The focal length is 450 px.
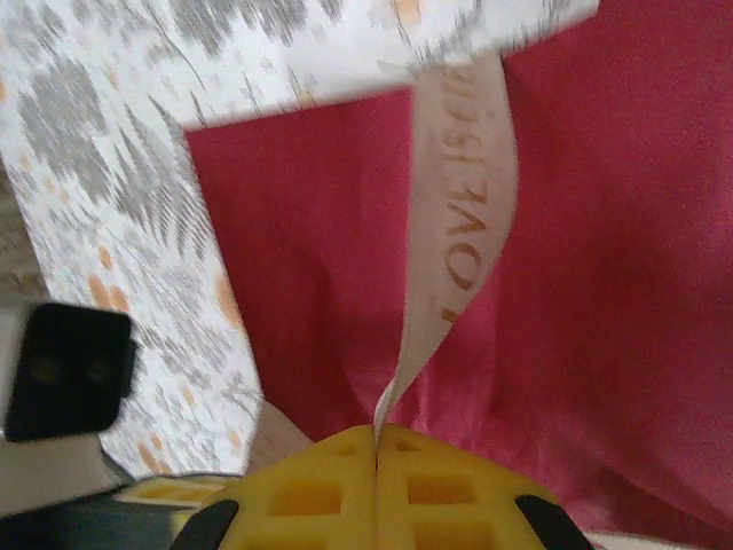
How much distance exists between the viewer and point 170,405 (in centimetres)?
40.1

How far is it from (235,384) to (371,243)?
0.613 ft

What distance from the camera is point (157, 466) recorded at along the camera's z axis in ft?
1.591

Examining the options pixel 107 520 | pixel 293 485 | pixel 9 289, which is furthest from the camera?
pixel 9 289

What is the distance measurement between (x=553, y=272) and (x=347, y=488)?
99mm

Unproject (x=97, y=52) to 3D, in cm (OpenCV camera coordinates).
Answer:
(-17.0, -13.9, 27.6)

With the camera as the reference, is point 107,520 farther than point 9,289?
No

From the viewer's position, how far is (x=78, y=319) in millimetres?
145

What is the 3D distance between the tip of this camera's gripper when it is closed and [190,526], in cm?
4.4

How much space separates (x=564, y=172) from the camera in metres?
0.130

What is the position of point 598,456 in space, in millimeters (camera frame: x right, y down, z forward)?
(74, 59, 143)

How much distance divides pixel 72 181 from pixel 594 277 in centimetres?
39.7

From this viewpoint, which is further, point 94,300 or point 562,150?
point 94,300

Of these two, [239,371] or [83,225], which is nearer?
[239,371]

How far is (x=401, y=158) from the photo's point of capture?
0.547 feet

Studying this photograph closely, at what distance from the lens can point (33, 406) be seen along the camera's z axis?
13.1cm

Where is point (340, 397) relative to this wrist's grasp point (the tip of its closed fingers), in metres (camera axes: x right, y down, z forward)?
(-0.014, 0.018, 0.102)

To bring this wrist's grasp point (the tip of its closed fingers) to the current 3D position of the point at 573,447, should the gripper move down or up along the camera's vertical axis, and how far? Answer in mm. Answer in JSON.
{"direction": "down", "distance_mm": 22}

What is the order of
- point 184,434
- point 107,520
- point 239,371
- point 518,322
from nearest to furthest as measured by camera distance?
point 107,520 < point 518,322 < point 239,371 < point 184,434

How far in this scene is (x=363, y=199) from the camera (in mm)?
179

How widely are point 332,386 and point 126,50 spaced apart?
22.7 centimetres

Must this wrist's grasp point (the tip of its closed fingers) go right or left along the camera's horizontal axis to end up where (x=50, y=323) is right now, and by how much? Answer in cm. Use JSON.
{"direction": "left", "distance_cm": 10.0}

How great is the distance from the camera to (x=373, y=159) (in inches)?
6.82

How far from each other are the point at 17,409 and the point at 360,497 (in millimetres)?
118

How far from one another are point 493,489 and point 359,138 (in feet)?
0.458

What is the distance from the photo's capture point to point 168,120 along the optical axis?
0.836ft

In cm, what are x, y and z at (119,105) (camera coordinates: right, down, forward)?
(-15.9, -10.7, 28.2)
